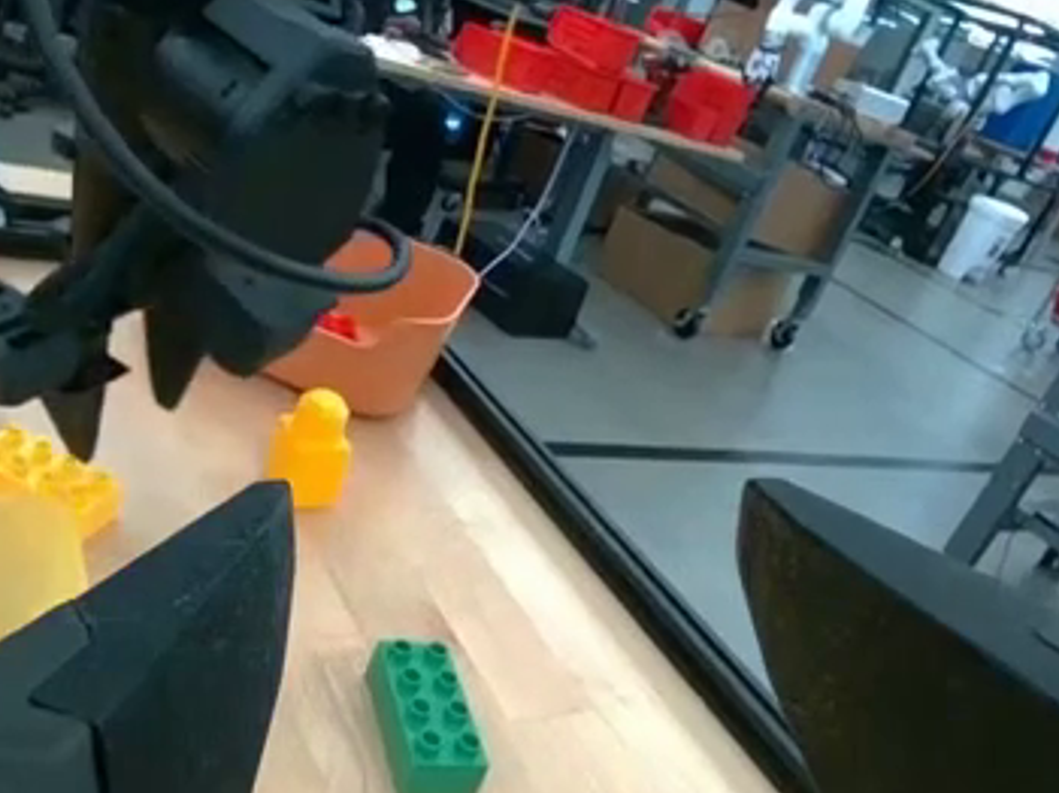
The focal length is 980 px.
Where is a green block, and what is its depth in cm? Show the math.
Pixel: (437, 755)
Endpoints: (383, 732), (468, 709)
Size in pixels = √((468 - 383)² + (732 - 709)²) = 88 px
Real size ≈ 3.4 cm
Depth = focal length · real size / size in pixels = 980 · 3.4 / 88 = 37.9 cm
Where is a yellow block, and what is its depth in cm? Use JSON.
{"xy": [13, 464], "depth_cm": 41.7}
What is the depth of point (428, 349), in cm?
60.0
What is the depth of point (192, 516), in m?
0.463
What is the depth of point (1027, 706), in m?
0.061
